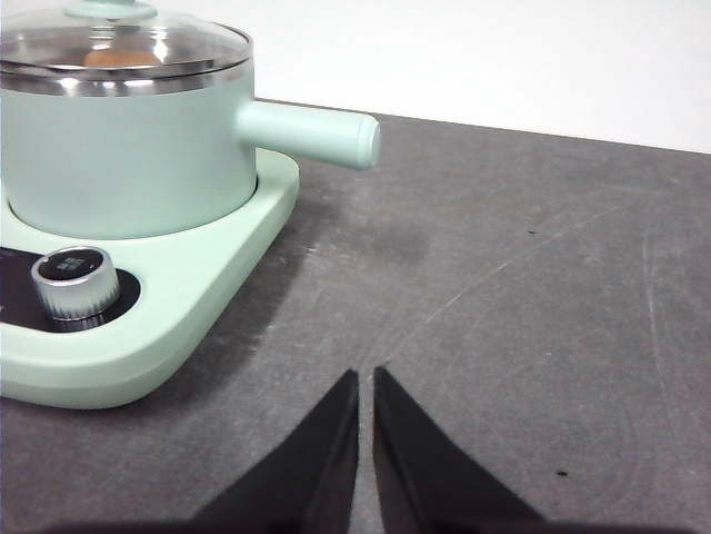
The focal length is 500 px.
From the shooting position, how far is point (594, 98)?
65.5cm

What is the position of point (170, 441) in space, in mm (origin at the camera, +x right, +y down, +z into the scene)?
(-93, 85, 242)

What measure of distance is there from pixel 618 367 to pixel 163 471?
0.858 feet

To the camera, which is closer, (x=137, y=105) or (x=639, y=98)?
(x=137, y=105)

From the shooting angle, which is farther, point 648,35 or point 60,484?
point 648,35

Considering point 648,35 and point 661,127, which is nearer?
point 648,35

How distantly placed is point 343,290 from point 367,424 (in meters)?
0.116

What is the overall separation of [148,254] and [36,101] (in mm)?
89

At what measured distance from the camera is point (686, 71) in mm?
617

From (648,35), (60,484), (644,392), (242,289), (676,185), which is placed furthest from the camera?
(648,35)

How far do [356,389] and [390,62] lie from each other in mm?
649

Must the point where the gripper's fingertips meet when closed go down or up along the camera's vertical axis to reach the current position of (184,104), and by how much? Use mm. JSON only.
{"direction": "up", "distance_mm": 114}

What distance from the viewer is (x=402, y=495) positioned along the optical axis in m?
0.081

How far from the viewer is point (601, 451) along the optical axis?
25.7cm

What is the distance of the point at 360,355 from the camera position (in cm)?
30.1

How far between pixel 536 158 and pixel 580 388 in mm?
383

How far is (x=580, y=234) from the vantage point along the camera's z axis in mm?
451

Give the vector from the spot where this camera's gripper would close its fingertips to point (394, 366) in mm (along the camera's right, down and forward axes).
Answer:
(17, 30, 172)

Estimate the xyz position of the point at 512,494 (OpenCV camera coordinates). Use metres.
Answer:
(0.021, 0.033, 0.072)

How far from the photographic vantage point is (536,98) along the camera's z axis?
66.9 cm

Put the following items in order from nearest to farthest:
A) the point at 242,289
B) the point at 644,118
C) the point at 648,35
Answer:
the point at 242,289
the point at 648,35
the point at 644,118

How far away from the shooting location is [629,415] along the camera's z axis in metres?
0.278

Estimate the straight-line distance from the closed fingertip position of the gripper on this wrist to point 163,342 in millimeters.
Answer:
138

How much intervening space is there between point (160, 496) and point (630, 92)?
0.682 meters

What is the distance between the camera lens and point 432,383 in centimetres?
28.6

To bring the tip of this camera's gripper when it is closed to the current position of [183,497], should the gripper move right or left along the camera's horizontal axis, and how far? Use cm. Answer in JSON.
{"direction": "left", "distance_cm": 8.0}

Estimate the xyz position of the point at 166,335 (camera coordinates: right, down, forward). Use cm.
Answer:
(-9.0, 3.2, 22.7)
